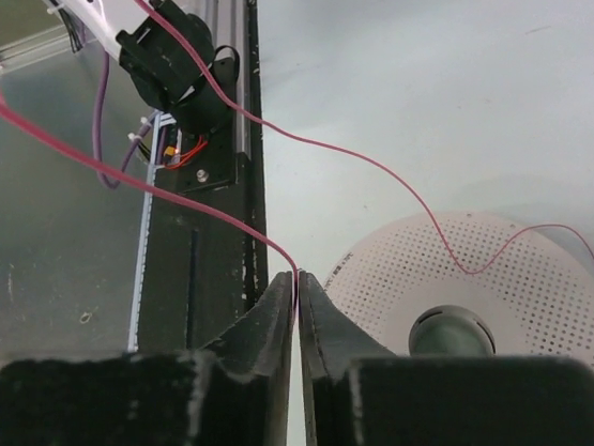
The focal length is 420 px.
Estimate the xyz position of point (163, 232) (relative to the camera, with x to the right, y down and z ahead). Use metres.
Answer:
(-0.150, 0.011, 0.470)

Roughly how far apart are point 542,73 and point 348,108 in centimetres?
19.9

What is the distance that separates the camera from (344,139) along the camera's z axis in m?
0.46

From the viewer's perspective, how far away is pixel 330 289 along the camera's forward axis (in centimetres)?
31.4

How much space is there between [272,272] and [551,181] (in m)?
0.27

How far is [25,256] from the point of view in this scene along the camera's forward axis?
20.65 inches

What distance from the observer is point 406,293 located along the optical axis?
0.30 meters

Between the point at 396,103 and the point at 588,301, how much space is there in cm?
27.9

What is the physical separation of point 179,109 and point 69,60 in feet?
1.24

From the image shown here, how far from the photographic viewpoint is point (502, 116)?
0.41 metres

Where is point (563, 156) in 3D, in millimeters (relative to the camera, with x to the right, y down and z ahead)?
(242, -60, 377)

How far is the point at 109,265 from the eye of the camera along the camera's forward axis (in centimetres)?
47.5

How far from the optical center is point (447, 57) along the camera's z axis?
1.530 feet

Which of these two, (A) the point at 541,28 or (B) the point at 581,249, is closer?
(B) the point at 581,249

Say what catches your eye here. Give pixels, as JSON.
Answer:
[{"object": "cable", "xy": [193, 203]}]

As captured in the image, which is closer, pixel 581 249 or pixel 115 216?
pixel 581 249

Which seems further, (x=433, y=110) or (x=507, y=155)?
(x=433, y=110)

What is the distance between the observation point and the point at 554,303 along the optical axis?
10.47 inches
